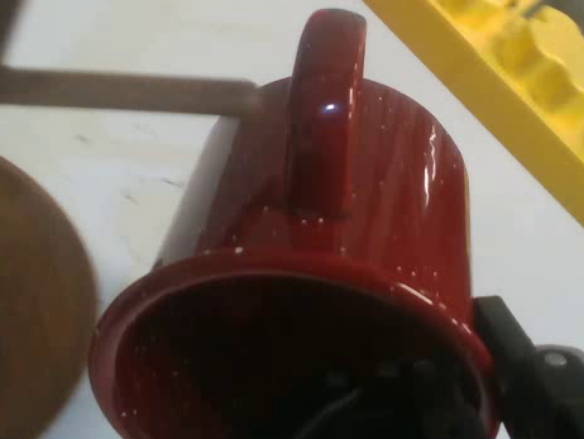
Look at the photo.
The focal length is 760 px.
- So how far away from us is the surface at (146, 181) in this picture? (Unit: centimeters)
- roughly 38.4 centimeters
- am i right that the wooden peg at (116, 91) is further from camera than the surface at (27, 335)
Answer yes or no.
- no
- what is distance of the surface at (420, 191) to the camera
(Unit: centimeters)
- roughly 16.7 centimeters
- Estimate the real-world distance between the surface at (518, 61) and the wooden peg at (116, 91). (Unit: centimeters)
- roughly 73.8 centimeters
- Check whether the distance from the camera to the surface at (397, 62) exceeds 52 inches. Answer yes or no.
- no
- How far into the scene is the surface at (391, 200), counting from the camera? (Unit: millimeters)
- roughly 159 millimeters
